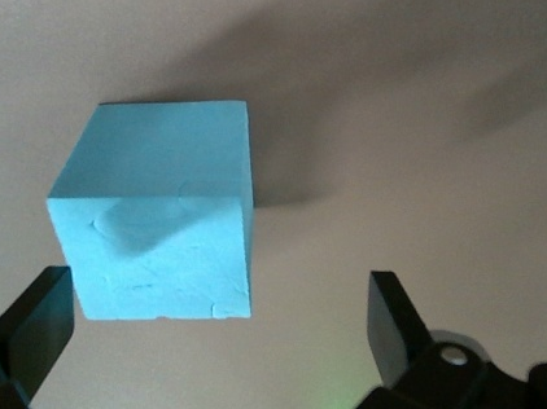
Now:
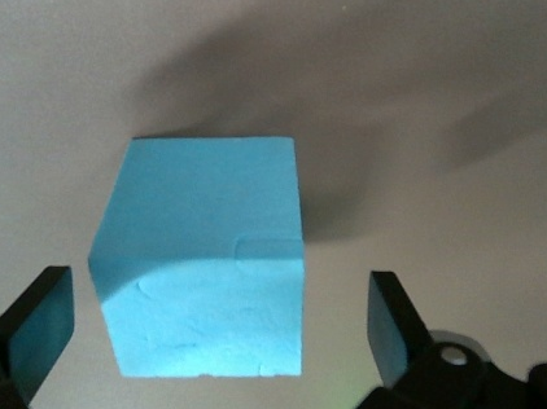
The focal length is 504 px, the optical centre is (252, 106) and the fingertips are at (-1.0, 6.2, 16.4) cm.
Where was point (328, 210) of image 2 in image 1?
[284, 174]
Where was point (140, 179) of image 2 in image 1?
[101, 136]
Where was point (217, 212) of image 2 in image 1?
[167, 161]
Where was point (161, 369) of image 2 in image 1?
[121, 311]
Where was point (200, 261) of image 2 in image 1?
[147, 200]
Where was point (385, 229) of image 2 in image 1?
[349, 197]
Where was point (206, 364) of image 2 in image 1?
[163, 306]
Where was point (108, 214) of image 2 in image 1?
[68, 164]
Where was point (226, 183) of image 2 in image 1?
[179, 138]
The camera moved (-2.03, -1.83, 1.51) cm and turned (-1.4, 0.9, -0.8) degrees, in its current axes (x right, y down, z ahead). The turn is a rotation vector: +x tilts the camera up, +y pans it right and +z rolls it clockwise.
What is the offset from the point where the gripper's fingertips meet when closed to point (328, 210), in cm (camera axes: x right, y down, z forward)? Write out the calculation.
Same point in image 1: (284, 174)
Lens distortion: small
Corrected for the turn = (284, 174) rotated by (1.4, -0.9, 0.8) degrees = (275, 162)
Parallax in x = 275 - 328 = -53 px
Pixels from centre = 275 - 252 = 23 px
Depth = (focal length * move right - pixels from centre * move ahead) / parallax = (504 * (-2.03) - 23 * 1.51) / (-53) = (-1023.12 - 34.73) / (-53) = -1057.85 / (-53) = 20.0 cm
Right of the camera = (x - centre x) * depth / focal length = (328 - 252) * 20.0 / 504 = 3.0 cm
Down from the camera = (y - centre y) * depth / focal length = (210 - 106) * 20.0 / 504 = 4.1 cm
Offset = (right, down, depth) - fingertips = (3.0, 4.1, 20.0) - (-1.0, 6.2, 16.4) = (4.0, -2.1, 3.6) cm
Would the fingertips close on that exact spot? no
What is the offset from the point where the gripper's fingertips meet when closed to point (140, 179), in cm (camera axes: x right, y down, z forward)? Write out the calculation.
Same point in image 1: (101, 136)
Lens distortion: small
Corrected for the turn = (101, 136) rotated by (1.4, -0.9, 0.8) degrees = (92, 122)
Parallax in y = 122 - 179 = -57 px
Pixels from centre = 122 - 106 = 16 px
Depth = (focal length * move down - pixels from centre * move ahead) / parallax = (504 * (-1.83) - 16 * 1.51) / (-57) = (-922.32 - 24.16) / (-57) = -946.48 / (-57) = 16.6 cm
Right of the camera = (x - centre x) * depth / focal length = (140 - 252) * 16.6 / 504 = -3.7 cm
Down from the camera = (y - centre y) * depth / focal length = (179 - 106) * 16.6 / 504 = 2.4 cm
Offset = (right, down, depth) - fingertips = (-3.7, 2.4, 16.6) - (-1.0, 6.2, 16.4) = (-2.7, -3.8, 0.2) cm
Would the fingertips close on that exact spot? no
